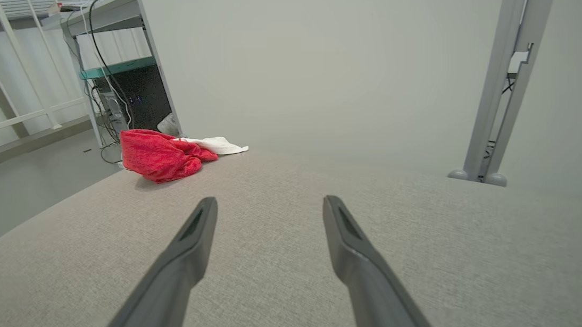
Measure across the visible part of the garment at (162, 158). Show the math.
True size: about 12.1 cm
Edges: (120, 144), (197, 170)
Size in pixels = sqrt((197 - 120)^2 + (170 - 144)^2) = 81 px
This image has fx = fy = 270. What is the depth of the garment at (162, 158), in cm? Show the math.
Distance = focal length * true size / size in pixels = 270 * 12.1 / 81 = 40.3 cm
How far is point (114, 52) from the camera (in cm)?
218.1
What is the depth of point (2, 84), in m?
1.863
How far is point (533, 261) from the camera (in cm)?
21.2
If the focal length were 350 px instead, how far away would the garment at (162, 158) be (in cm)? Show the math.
Distance = focal length * true size / size in pixels = 350 * 12.1 / 81 = 52.3 cm
